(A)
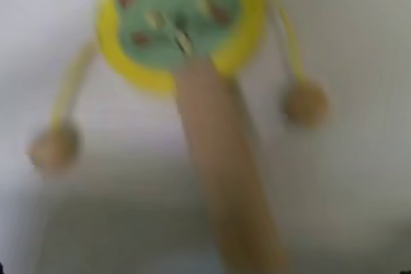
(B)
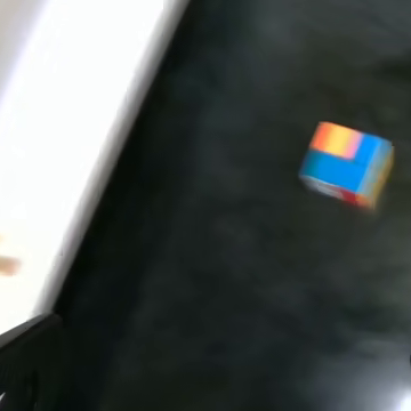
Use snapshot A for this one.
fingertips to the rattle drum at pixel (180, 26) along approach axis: 0.062m
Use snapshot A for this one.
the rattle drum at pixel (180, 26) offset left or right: left by 0.009m
